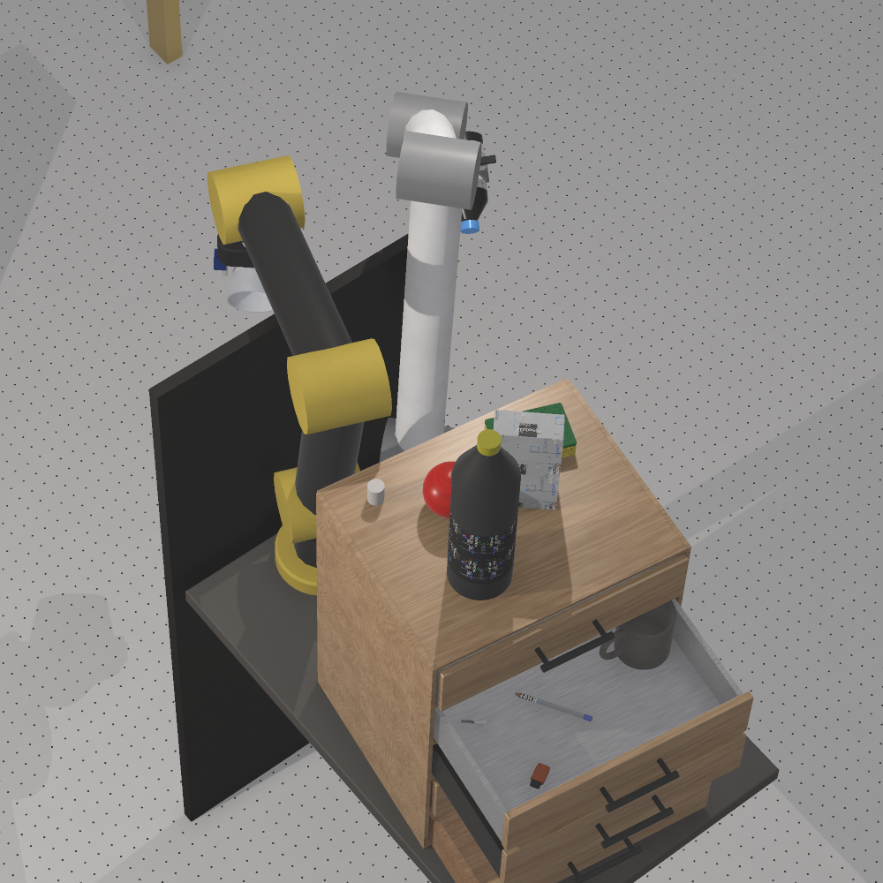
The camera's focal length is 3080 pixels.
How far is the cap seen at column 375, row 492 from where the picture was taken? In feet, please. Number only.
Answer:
13.6
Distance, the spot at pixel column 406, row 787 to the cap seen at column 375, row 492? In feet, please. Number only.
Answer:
1.6
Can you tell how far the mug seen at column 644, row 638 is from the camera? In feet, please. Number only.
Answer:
13.8
